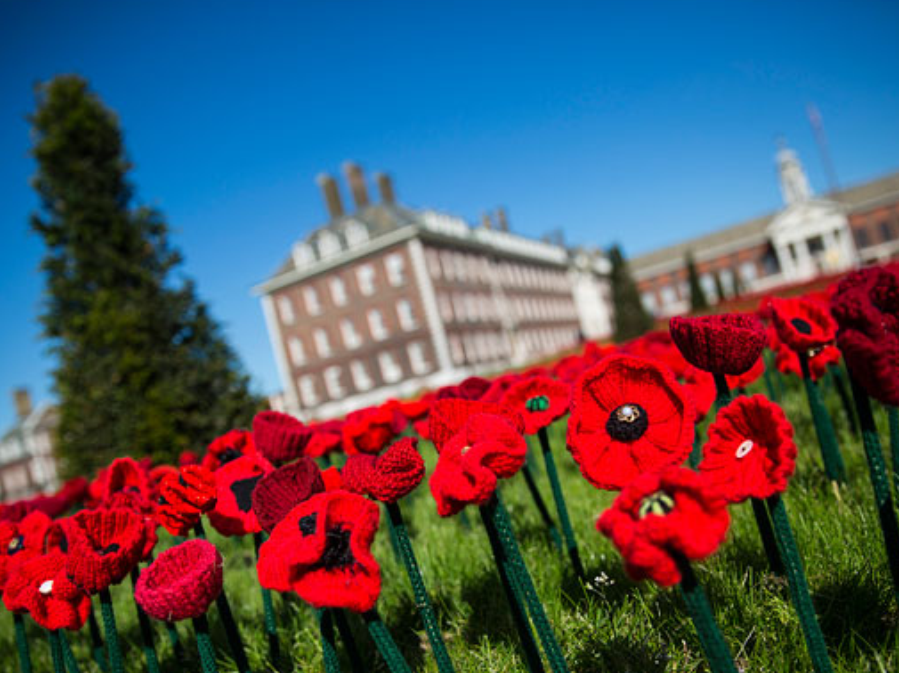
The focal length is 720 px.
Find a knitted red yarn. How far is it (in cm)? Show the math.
Pixel: (664, 522)
Edge pixels: (615, 545), (721, 497)
Span in pixels = √((721 - 615)² + (545 - 497)²) = 116 px
Real span ≈ 8.1 cm
Depth = focal length × real span / span in pixels = 720 × 8.1 / 116 = 50.3 cm
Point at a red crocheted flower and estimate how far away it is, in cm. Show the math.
Pixel: (874, 332)
Edge pixels: (862, 269), (890, 405)
Span in pixels = √((890 - 862)² + (405 - 269)²) = 139 px
Real span ≈ 10.6 cm
Depth = focal length × real span / span in pixels = 720 × 10.6 / 139 = 54.9 cm
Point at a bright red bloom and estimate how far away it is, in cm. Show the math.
Pixel: (627, 421)
Edge pixels: (581, 472), (670, 371)
Span in pixels = √((670 - 581)² + (472 - 371)²) = 135 px
Real span ≈ 11.8 cm
Depth = focal length × real span / span in pixels = 720 × 11.8 / 135 = 62.9 cm
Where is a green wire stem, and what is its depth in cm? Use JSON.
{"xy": [720, 657], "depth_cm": 53.5}
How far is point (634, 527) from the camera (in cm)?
49.7
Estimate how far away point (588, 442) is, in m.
0.64
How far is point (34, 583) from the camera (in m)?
0.86
